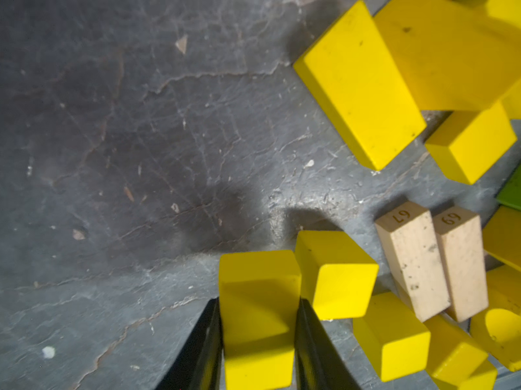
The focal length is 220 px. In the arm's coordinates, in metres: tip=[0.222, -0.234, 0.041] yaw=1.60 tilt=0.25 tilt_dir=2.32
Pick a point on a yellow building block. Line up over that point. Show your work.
Yellow building block: at (259, 270)
Spot straight below the gripper: (256, 312)
Error right in the image ≈ 0.000 m
Error up in the image ≈ 0.025 m
Image right, in the arm's axes = (cos(yaw), sin(yaw)) = (cos(1.60), sin(1.60)) = (-0.029, 1.000)
Image up, in the arm's axes = (-sin(yaw), cos(yaw)) = (-1.000, -0.029)
Move = error right * image right + error up * image up = 0.000 * (-0.029, 1.000) + 0.025 * (-1.000, -0.029) = (-0.025, -0.001) m
Target = tip + move = (0.222, -0.234) + (-0.025, -0.001) = (0.197, -0.235) m
Length of the move = sqrt((-0.025)^2 + (-0.001)^2) = 0.025 m
Lined up already (within 0.02 m)? 0.025 >= 0.02, so no
